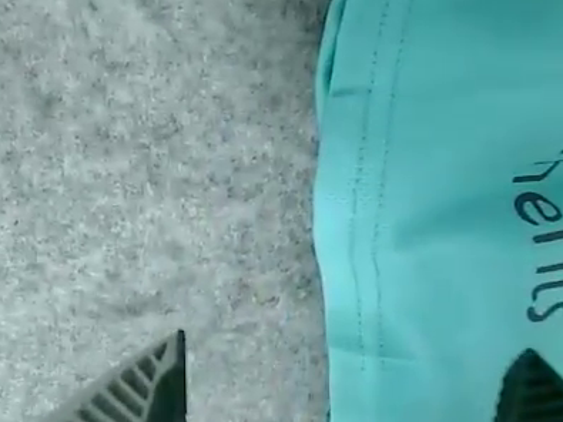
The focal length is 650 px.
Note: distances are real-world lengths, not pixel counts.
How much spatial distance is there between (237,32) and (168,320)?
0.083m

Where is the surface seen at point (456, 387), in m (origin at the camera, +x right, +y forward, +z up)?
(0.053, 0.198, -0.053)

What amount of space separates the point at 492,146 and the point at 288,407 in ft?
0.324

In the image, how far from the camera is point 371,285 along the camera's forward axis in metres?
0.182

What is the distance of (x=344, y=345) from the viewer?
0.628 feet

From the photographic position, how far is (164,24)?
0.492ft

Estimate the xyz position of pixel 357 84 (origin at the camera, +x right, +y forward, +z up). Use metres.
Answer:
(0.018, 0.157, 0.030)

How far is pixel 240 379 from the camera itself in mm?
196

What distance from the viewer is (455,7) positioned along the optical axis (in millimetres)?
151

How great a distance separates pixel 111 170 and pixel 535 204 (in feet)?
0.365

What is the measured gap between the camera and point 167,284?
0.592 feet

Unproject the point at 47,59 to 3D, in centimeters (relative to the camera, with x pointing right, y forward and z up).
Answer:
(-5.5, 15.2, 3.6)

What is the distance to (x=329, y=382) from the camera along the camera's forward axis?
0.647ft

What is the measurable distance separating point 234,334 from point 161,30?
0.088 m

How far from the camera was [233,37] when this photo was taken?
15.3 centimetres

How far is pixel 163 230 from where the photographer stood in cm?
17.4

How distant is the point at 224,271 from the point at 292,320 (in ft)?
0.086

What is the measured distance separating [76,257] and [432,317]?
10.2cm

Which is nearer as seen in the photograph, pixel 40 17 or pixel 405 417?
pixel 40 17
